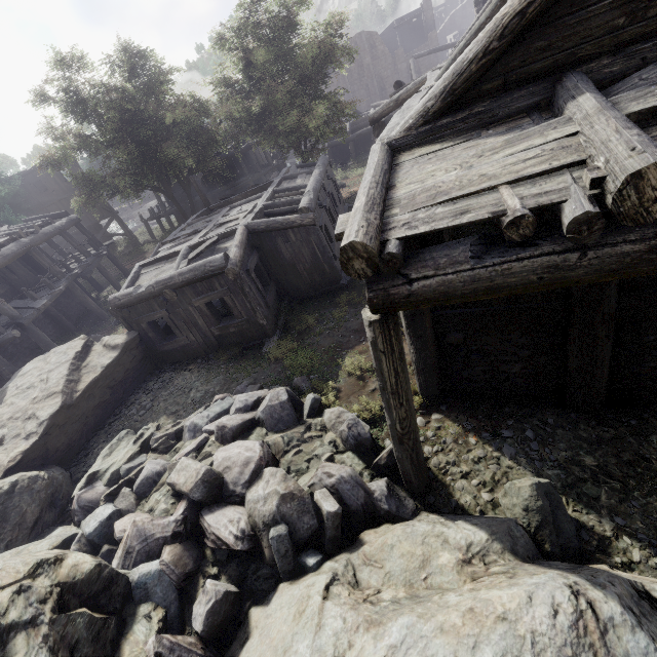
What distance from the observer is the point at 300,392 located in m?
8.37

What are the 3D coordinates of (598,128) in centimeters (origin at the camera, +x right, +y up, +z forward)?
(227, 168, 276)

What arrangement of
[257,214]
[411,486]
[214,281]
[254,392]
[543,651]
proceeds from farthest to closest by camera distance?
[257,214] > [214,281] > [254,392] > [411,486] > [543,651]

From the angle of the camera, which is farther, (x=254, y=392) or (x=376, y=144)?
(x=254, y=392)

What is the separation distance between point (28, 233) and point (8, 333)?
25.1 feet

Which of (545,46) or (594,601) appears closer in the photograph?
(594,601)

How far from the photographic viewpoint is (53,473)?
302 inches

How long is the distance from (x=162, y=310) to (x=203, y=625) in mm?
8753

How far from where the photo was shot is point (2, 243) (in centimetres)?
1462

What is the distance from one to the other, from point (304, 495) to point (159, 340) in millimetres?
8795

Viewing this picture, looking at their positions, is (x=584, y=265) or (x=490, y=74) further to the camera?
(x=490, y=74)

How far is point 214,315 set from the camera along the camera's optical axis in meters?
10.7

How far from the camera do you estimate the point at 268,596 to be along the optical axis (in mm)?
4422

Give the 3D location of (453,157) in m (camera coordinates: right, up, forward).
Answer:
(1.46, 2.01, 3.86)

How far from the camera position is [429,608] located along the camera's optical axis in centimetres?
313

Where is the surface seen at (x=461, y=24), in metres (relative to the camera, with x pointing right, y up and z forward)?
(29.39, 67.29, 72.62)

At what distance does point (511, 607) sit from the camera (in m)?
2.77

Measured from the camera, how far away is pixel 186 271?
32.3ft

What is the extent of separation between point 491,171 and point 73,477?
37.0ft

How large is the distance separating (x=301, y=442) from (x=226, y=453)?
1.39 metres

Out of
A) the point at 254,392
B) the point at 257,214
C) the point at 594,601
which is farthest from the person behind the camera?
the point at 257,214

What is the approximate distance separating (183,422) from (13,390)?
5931 millimetres

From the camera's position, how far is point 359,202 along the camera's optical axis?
3705 millimetres
